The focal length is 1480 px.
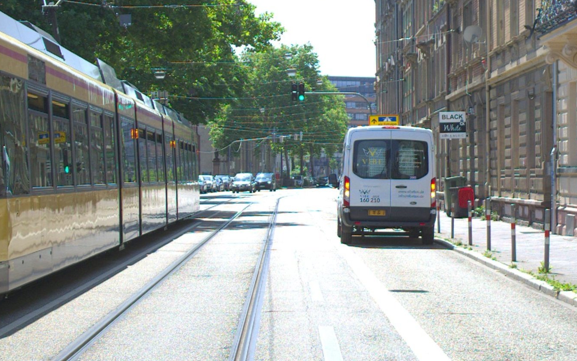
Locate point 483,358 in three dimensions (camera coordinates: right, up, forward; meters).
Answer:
(1.63, -1.47, 12.23)

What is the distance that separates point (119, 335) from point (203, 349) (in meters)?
1.60

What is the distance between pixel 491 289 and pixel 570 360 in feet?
23.9

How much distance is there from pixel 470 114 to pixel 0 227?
120 ft

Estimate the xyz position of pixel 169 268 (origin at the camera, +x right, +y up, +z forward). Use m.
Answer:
(-1.93, -1.42, 24.00)

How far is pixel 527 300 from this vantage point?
58.8ft

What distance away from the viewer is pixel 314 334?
14.0 meters

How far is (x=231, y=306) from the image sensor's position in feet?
56.0

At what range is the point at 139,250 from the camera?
29.3 m

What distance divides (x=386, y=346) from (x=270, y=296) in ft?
20.7

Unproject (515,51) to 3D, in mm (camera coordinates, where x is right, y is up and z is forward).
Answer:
(6479, 3648, 42072)

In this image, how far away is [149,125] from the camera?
28.9 meters

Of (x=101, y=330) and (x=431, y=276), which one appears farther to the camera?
(x=431, y=276)

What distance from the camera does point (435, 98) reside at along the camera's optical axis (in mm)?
67722

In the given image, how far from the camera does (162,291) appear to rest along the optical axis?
19475 millimetres

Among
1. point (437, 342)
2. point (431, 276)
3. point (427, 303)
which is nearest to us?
point (437, 342)

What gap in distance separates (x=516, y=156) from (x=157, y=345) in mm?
31011

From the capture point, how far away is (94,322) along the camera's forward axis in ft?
50.3

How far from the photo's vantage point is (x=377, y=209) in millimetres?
30805

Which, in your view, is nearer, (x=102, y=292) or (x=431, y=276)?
(x=102, y=292)

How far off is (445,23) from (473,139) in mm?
9159

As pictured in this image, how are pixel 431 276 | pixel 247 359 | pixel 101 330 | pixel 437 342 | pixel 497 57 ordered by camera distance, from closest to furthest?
pixel 247 359, pixel 437 342, pixel 101 330, pixel 431 276, pixel 497 57

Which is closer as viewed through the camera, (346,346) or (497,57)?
(346,346)
